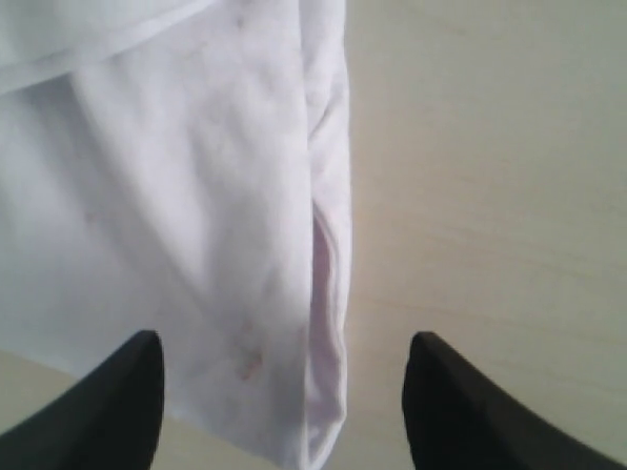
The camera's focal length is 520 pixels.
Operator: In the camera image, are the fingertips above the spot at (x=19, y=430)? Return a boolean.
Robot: true
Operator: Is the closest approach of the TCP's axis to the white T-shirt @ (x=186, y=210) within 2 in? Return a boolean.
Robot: true
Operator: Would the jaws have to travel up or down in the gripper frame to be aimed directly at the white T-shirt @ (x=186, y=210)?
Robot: up
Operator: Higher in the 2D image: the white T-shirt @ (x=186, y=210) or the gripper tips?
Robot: the white T-shirt @ (x=186, y=210)
